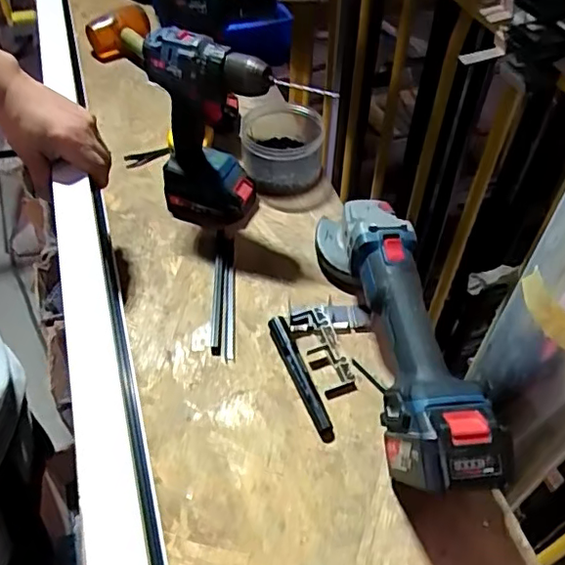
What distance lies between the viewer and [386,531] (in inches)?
19.69

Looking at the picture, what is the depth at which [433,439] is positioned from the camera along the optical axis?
0.431 meters

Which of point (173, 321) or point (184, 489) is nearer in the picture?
point (184, 489)

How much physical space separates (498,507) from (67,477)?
89.5 cm

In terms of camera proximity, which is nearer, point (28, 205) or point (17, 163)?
point (28, 205)

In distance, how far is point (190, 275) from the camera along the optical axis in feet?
2.271

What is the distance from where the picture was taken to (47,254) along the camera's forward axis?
4.250ft

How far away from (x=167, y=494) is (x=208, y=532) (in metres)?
0.054

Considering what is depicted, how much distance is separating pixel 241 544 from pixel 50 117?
0.455 m

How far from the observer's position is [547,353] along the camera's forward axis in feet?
1.434

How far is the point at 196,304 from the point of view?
2.177ft

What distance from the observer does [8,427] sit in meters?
0.464

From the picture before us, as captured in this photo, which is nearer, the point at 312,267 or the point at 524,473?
the point at 524,473

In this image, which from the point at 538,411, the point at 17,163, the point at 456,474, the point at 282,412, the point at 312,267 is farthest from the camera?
the point at 17,163

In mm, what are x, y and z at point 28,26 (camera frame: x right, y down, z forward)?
(-643, -648, 1425)

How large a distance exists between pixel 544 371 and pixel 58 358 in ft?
3.073

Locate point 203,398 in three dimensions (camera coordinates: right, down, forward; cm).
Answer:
(-8.2, 12.0, 58.4)

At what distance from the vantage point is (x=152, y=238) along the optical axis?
738 millimetres

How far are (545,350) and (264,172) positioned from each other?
0.472 m

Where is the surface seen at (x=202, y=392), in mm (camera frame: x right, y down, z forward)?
(-83, 115, 588)

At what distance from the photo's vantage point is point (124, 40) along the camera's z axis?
104.9 centimetres

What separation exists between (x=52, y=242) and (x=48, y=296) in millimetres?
181

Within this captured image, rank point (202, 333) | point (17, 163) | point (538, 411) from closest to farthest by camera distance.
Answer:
1. point (538, 411)
2. point (202, 333)
3. point (17, 163)
